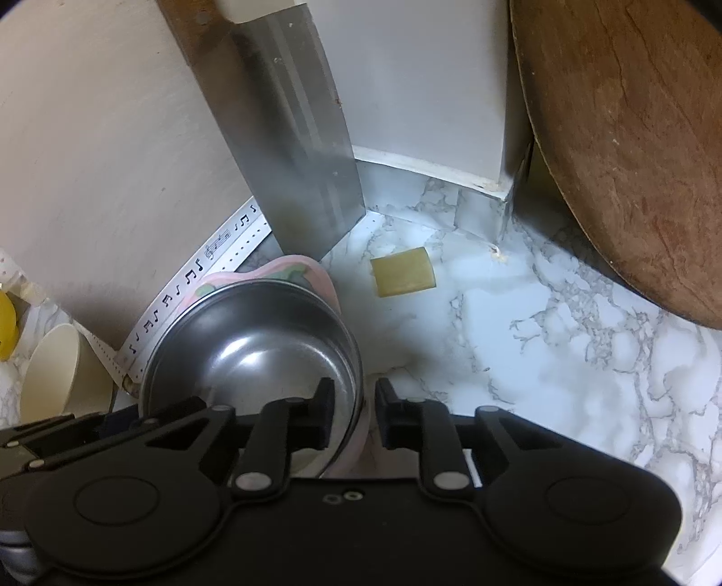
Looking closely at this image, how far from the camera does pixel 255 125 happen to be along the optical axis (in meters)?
0.182

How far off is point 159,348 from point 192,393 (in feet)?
0.111

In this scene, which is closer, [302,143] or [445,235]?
[302,143]

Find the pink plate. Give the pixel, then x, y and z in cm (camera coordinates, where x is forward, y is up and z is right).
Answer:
(288, 266), at (18.0, 2.2, -3.6)

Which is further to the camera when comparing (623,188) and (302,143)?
(302,143)

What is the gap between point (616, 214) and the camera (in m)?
0.165

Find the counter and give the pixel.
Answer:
(563, 339)

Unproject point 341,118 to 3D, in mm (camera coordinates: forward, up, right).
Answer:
(230, 144, -10)

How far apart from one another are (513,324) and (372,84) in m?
0.202

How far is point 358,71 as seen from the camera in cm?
20.1

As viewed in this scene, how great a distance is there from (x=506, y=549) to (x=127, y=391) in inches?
9.02

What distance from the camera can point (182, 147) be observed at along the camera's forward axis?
164 millimetres

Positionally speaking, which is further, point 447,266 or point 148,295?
point 447,266

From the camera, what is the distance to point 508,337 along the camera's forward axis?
0.715ft

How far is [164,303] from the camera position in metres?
0.198

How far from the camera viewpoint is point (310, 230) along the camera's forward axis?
0.262 m

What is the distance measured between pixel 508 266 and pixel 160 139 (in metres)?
0.261

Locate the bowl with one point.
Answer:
(257,351)

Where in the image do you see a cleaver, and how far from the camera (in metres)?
[297,143], 0.213 metres

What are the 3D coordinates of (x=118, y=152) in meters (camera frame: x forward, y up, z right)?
(0.131, 0.082, -0.124)

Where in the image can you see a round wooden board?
(632, 148)

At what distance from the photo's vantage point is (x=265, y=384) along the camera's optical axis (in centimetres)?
18.1
